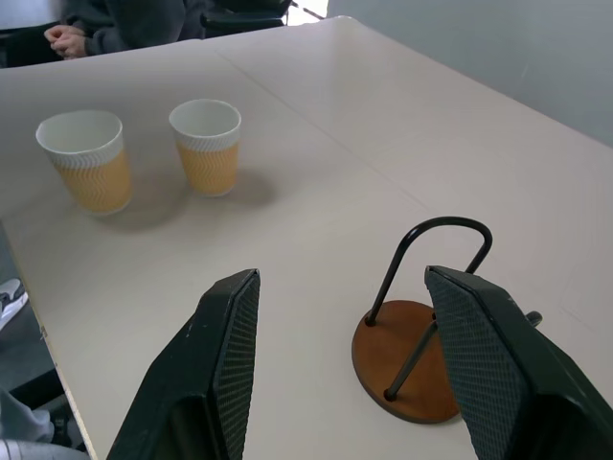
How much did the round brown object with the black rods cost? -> I can't tell its price from the photo.
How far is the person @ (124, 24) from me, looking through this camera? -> approximately 35 in
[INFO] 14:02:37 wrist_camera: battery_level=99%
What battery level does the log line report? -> The log line reports a battery level of 99%.
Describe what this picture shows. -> A gripper's two black ribbed fingers reach over a pale table holding a round brown base with black bent rods and two white and yellow-orange cups, with part of a person visible in the background.
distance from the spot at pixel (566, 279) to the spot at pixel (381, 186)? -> approximately 9 in
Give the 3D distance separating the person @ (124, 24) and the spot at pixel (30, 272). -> approximately 31 in
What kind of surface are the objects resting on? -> A pale, light-coloured tabletop.
